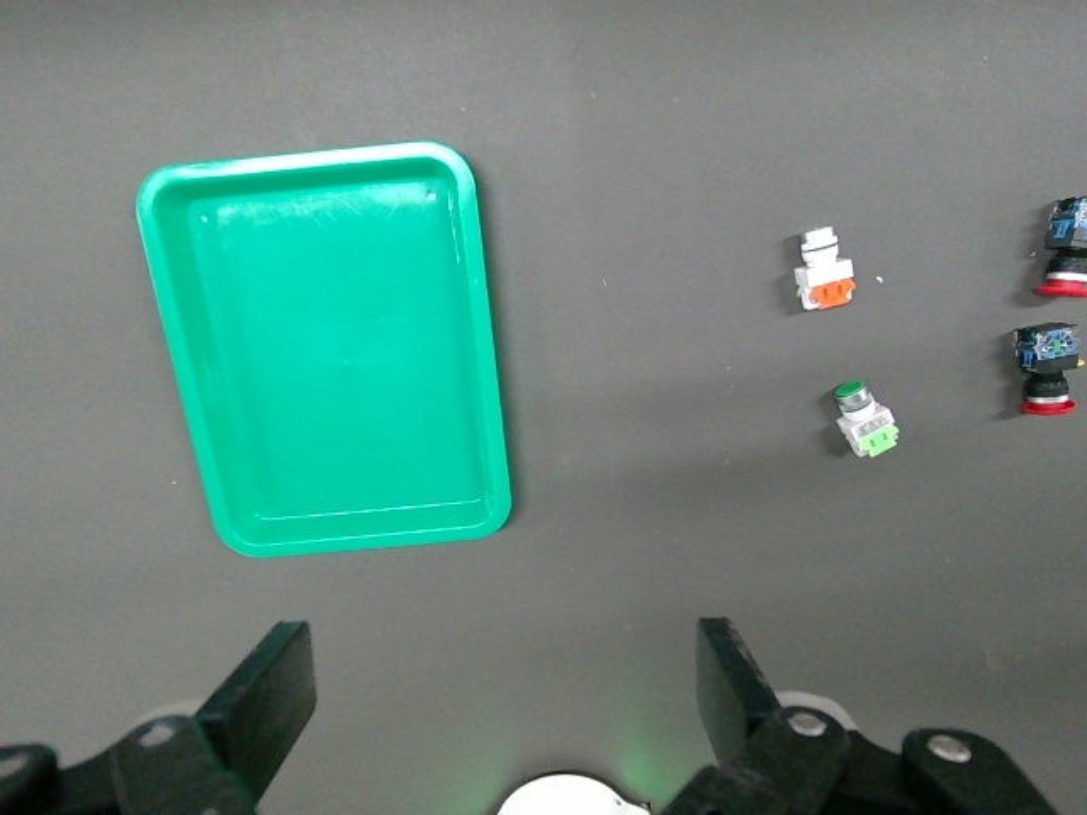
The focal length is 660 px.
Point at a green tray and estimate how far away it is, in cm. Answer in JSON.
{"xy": [318, 279], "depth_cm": 54.9}
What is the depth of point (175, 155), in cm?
52.2
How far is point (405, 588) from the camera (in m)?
0.630
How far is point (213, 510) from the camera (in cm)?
57.8
